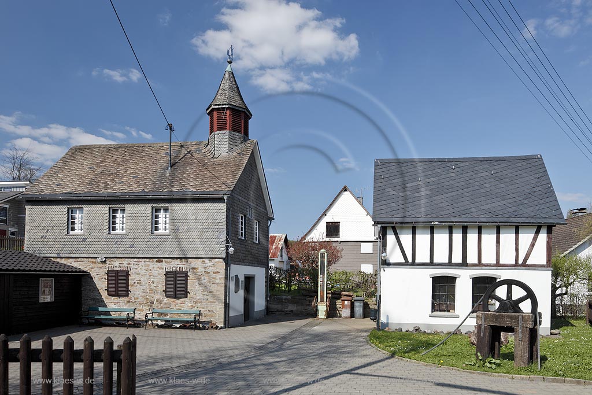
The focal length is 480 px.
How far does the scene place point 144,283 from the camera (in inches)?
788

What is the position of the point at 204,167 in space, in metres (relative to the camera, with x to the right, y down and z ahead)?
(-4.16, -1.36, 21.91)

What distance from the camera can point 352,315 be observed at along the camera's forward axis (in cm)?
2455

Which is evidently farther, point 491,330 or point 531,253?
point 531,253

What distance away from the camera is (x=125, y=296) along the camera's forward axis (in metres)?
20.1

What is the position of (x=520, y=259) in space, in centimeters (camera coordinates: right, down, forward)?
(817, 226, 1761)

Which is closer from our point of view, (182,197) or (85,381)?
(85,381)

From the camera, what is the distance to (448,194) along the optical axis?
19.6 m

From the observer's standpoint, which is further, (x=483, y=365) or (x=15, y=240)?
(x=15, y=240)

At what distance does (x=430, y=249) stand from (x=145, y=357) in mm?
10780

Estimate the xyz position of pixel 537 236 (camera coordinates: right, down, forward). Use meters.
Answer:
(8.86, 1.42, 17.69)

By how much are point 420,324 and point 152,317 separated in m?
10.5

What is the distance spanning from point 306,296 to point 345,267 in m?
12.8

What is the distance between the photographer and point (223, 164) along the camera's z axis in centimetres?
2194

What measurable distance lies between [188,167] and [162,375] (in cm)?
1280

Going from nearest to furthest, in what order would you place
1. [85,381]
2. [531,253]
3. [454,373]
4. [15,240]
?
[85,381], [454,373], [531,253], [15,240]

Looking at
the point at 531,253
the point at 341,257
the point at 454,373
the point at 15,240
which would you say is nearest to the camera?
the point at 454,373

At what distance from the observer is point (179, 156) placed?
23234mm

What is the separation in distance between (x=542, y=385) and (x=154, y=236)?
15.2m

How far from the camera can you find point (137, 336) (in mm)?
16953

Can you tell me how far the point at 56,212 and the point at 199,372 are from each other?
13.5 m

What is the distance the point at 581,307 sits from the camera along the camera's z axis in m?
23.6

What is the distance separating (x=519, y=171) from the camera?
68.2 feet
